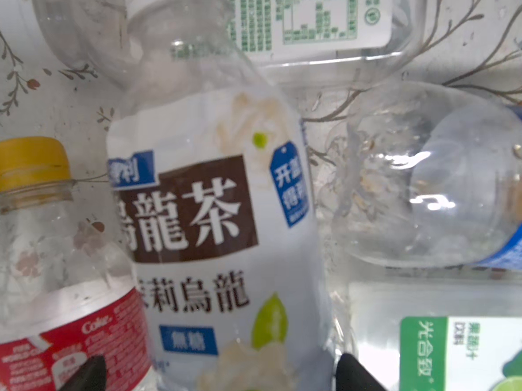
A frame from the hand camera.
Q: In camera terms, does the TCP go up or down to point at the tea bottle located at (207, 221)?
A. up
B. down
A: A.
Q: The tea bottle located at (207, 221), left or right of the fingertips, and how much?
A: Left by 0.1 inches.
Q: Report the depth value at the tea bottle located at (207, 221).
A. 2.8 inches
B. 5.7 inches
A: A.
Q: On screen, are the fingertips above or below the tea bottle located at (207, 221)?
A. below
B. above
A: A.
